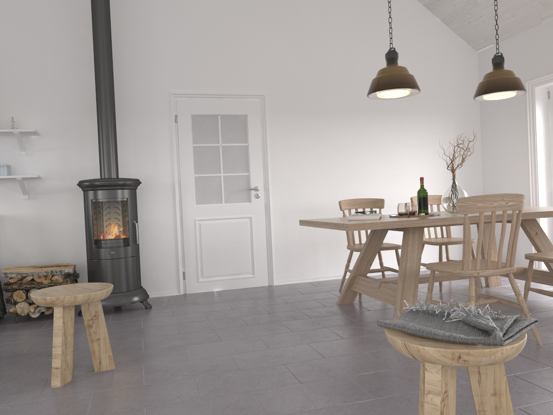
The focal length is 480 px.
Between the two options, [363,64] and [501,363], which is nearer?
[501,363]

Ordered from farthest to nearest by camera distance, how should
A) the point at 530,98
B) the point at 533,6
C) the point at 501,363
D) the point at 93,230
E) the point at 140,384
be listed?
the point at 530,98 > the point at 533,6 > the point at 93,230 > the point at 140,384 > the point at 501,363

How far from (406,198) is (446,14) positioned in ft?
7.24

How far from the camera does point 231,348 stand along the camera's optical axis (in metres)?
3.04

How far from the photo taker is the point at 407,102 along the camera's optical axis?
18.6 feet

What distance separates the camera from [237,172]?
512cm

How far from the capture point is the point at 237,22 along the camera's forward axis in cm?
509

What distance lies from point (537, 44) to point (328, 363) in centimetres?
430

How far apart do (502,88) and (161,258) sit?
348cm

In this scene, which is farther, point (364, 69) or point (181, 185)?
point (364, 69)

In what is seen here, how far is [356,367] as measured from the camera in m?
2.59

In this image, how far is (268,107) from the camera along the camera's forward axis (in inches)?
204

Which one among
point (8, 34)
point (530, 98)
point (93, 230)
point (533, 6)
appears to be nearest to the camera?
point (93, 230)

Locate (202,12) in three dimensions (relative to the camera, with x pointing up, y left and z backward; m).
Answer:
(2.03, 0.77, -4.99)

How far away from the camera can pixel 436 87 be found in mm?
5768

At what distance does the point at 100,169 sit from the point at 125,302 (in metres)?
1.21

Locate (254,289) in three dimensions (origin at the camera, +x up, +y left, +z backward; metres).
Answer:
(-0.86, 0.23, -5.02)

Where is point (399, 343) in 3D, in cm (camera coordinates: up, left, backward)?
(-42, -38, -147)

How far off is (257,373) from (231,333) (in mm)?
826

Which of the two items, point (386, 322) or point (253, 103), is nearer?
point (386, 322)

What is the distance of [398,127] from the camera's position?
5.63 meters

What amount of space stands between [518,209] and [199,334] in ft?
7.31

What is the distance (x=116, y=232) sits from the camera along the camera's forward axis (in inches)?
165
